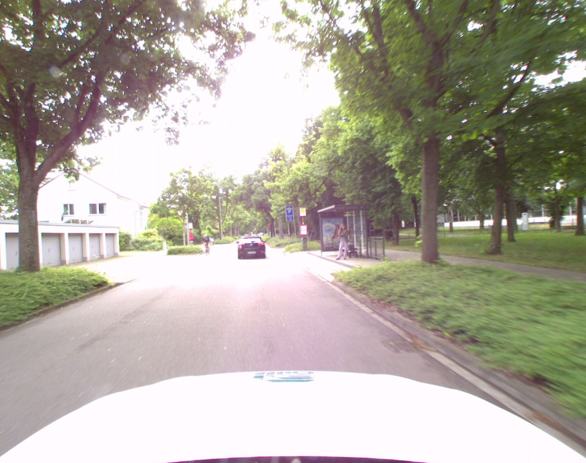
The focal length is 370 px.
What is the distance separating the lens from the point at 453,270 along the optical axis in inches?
297

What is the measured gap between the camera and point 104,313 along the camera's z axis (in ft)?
24.8

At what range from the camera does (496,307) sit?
4.75 metres

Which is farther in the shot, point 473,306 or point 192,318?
point 192,318

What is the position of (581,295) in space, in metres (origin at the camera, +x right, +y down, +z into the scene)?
(3.57, 0.79, 4.75)

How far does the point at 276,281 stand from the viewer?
37.9ft

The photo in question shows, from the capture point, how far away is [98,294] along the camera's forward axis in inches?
420

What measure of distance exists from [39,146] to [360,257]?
43.1 ft

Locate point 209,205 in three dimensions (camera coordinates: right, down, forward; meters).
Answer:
(-15.15, -4.55, 66.59)

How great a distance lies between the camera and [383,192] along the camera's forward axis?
27.2 meters

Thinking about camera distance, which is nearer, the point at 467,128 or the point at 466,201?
the point at 467,128

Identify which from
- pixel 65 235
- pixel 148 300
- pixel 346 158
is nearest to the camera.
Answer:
pixel 148 300

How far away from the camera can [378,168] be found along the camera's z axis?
2396 centimetres

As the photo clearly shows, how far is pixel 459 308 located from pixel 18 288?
29.8 ft

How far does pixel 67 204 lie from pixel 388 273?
138ft

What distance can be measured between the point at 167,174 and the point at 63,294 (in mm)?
25409

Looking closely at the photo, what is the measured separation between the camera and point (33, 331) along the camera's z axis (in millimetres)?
6452

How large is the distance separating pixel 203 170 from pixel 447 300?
68860mm

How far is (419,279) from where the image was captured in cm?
692

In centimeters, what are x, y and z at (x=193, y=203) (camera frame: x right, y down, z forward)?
(-903, -251, 3317)

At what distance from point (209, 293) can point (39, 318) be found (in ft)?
12.3

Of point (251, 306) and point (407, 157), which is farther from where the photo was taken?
point (407, 157)

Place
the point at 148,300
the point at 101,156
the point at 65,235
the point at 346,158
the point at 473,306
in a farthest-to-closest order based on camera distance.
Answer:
the point at 346,158, the point at 65,235, the point at 101,156, the point at 148,300, the point at 473,306
